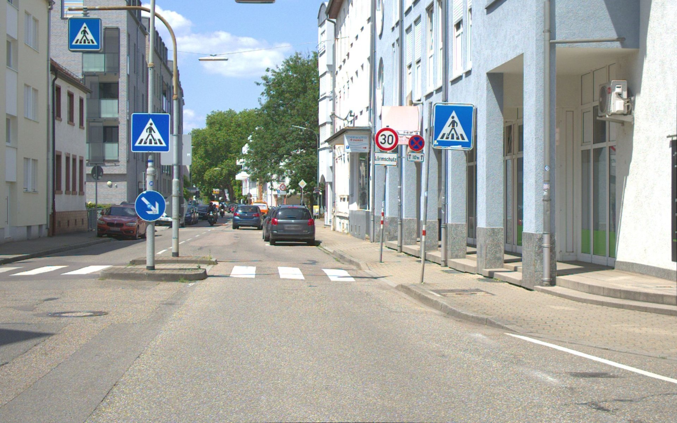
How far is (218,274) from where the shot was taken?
25241 millimetres

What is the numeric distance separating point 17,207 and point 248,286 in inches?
854

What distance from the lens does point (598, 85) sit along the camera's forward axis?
23.2 m

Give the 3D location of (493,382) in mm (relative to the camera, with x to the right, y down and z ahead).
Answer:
(1377, 1522, 10563)

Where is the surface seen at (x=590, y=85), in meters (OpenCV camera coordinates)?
(4.98, -2.37, 23.69)

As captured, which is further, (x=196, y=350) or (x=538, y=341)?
(x=538, y=341)

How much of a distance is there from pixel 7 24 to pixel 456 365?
3233 cm

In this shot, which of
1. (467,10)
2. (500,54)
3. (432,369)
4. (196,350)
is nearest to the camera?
(432,369)

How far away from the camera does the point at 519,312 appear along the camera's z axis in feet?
54.3

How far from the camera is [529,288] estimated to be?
20.5 meters

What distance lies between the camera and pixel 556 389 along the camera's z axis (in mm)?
10256

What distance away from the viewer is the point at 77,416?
874cm

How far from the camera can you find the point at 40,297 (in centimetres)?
1952

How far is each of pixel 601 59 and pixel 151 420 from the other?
13894 mm

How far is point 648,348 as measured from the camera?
43.0 ft

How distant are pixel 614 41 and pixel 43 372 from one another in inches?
471

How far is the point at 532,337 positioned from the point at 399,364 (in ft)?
10.4

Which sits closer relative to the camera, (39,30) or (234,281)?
(234,281)

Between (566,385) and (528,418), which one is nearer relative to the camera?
(528,418)

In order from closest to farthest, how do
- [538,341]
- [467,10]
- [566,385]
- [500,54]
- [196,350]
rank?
[566,385] → [196,350] → [538,341] → [500,54] → [467,10]

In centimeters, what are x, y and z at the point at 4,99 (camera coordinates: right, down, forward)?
(-1115, -361, 4059)

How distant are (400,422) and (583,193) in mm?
16066

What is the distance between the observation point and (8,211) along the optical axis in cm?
4057
